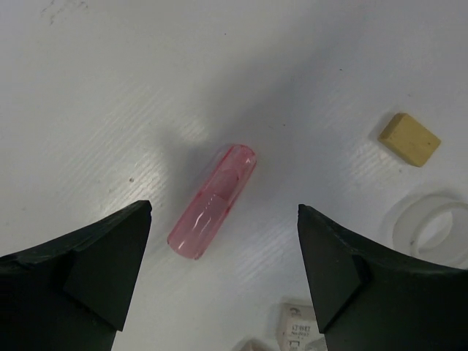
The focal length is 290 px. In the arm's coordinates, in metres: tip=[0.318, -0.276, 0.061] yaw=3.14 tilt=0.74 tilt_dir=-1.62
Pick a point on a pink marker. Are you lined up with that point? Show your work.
Pink marker: at (195, 229)
Spot straight below the gripper: (222, 195)
Gap right in the picture: about -0.018 m
Gap up in the picture: about -0.023 m
Picture right, in the arm's axes = (cos(yaw), sin(yaw)) = (cos(3.14), sin(3.14)) = (-1.000, 0.002)
Picture up, in the arm's axes = (-sin(yaw), cos(yaw)) = (-0.002, -1.000)
Move = gap right * picture right + gap up * picture up = -0.018 * (-1.000, 0.002) + (-0.023) * (-0.002, -1.000) = (0.018, 0.023) m
New position = tip + move = (0.318, -0.276) + (0.018, 0.023) = (0.336, -0.253) m
Length of the move = sqrt(0.018^2 + 0.023^2) = 0.029 m
Lined up (within 0.02 m)? 0.029 >= 0.02, so no
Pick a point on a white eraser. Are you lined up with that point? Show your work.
White eraser: at (297, 334)
Spot straight below the gripper: (222, 195)
Gap right in the picture: about 0.054 m
Gap up in the picture: about -0.103 m
Picture right, in the arm's axes = (cos(yaw), sin(yaw)) = (cos(3.14), sin(3.14)) = (-1.000, 0.002)
Picture up, in the arm's axes = (-sin(yaw), cos(yaw)) = (-0.002, -1.000)
Move = gap right * picture right + gap up * picture up = 0.054 * (-1.000, 0.002) + (-0.103) * (-0.002, -1.000) = (-0.054, 0.103) m
New position = tip + move = (0.318, -0.276) + (-0.054, 0.103) = (0.264, -0.173) m
Length of the move = sqrt((-0.054)^2 + 0.103^2) = 0.116 m
Lined up (within 0.02 m)? 0.116 >= 0.02, so no
